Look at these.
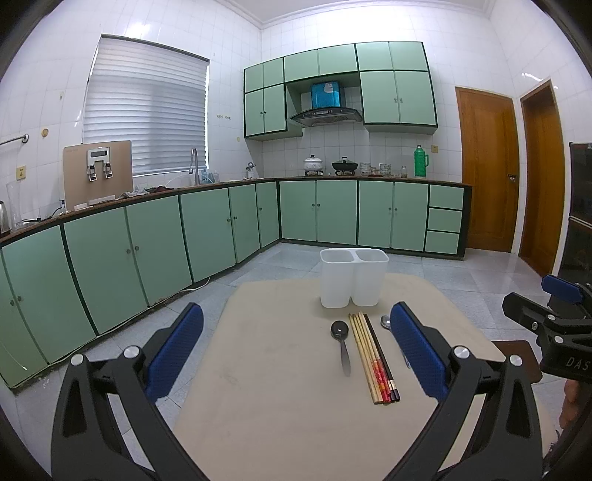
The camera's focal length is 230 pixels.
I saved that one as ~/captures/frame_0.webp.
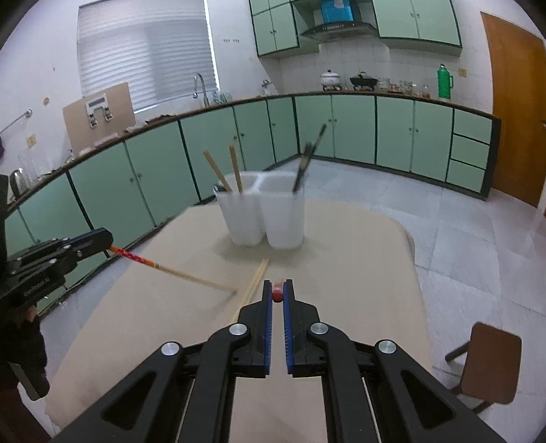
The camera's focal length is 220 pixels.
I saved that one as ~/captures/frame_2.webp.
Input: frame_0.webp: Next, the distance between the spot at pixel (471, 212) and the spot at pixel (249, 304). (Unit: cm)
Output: As the crow flies, the spot at pixel (471, 212) to the spot at pixel (249, 304) is 292.5 cm.
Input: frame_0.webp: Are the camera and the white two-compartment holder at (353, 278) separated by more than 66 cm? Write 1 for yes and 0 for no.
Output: 0
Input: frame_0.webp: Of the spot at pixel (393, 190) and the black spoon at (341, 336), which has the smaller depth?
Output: Measured from the camera, the closer of the spot at pixel (393, 190) and the black spoon at (341, 336) is the black spoon at (341, 336).
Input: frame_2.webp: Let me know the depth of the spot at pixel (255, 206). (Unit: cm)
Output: Along the camera's viewing axis, the spot at pixel (255, 206) is 37.0 cm out.
